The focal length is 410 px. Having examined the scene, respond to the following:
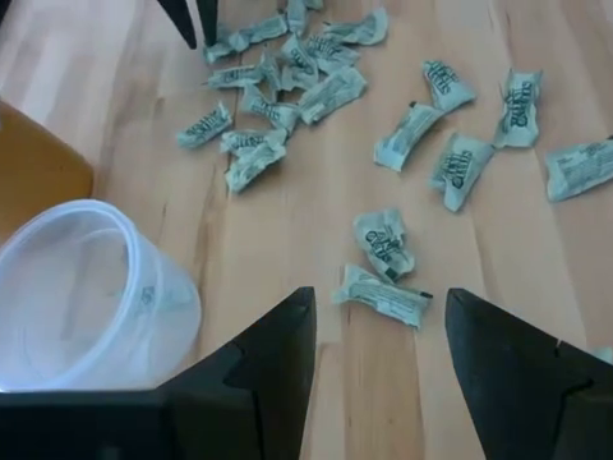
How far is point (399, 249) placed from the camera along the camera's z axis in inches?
10.00

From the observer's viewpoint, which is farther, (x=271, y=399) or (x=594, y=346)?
(x=594, y=346)

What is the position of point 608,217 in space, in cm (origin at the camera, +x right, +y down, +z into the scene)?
(17.4, -0.7, 22.2)

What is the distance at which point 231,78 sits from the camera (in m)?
0.367

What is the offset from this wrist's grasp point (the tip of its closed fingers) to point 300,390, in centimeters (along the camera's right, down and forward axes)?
(-2.1, 1.3, -2.2)

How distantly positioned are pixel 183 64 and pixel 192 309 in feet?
0.840

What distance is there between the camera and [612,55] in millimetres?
262

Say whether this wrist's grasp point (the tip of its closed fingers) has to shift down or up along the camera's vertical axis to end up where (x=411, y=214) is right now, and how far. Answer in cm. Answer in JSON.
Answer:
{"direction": "up", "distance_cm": 3.0}

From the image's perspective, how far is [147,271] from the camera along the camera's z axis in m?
0.223

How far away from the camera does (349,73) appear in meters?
0.326

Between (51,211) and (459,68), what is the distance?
287 mm

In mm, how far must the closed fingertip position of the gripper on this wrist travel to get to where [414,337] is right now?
139

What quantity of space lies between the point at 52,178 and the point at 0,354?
15.8 cm

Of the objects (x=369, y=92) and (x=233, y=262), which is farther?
(x=369, y=92)

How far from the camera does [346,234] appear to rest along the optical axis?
0.905 ft

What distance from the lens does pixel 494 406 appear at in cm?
7.6

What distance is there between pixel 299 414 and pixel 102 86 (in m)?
0.449

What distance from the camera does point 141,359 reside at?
0.765ft

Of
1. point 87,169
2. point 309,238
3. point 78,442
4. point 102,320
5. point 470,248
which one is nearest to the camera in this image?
point 78,442

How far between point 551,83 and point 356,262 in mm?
182

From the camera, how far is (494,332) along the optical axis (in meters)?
0.075

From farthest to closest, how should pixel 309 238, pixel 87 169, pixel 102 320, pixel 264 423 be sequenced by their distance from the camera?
pixel 87 169
pixel 102 320
pixel 309 238
pixel 264 423

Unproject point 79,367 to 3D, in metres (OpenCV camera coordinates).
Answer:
(-0.105, 0.064, 0.201)

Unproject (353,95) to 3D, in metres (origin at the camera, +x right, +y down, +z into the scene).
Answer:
(0.037, -0.104, 0.319)

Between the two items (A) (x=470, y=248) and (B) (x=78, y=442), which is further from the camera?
(A) (x=470, y=248)

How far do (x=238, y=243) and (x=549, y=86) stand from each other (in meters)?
0.243

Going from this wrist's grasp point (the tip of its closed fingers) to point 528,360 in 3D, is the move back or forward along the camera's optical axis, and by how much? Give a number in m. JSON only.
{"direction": "back", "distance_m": 0.044}
